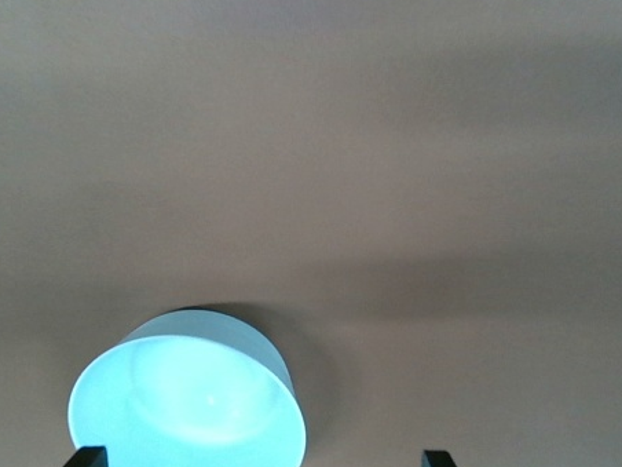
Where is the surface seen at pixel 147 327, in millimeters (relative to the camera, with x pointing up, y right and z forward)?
(-47, -82, 265)

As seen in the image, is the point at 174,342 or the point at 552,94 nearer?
the point at 552,94

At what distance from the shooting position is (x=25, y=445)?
325 mm

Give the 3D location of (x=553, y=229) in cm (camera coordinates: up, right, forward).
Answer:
(0.2, 12.1, 26.5)

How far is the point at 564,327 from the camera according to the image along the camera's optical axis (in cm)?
28.6

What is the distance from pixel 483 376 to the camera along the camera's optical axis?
29.9cm

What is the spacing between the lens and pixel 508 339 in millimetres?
289

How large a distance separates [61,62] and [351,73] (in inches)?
5.11

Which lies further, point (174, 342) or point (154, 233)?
point (174, 342)

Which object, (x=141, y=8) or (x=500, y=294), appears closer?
(x=141, y=8)

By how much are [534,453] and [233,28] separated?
0.294 m

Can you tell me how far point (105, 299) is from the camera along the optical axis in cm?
28.5

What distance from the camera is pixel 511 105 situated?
244 mm

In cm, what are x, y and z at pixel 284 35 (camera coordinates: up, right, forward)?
(8.5, -1.2, 23.5)

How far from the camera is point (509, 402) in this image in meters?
0.305

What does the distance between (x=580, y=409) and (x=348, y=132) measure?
0.698 feet

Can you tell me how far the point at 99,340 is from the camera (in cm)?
29.5

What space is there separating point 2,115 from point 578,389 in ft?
1.101

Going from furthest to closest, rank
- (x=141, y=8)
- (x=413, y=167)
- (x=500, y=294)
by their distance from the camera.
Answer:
(x=500, y=294)
(x=413, y=167)
(x=141, y=8)

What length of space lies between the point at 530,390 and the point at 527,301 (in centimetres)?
6.0

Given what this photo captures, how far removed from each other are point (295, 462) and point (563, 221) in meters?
0.183

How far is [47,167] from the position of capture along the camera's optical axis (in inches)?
10.17

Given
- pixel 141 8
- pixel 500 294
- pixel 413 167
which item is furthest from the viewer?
pixel 500 294
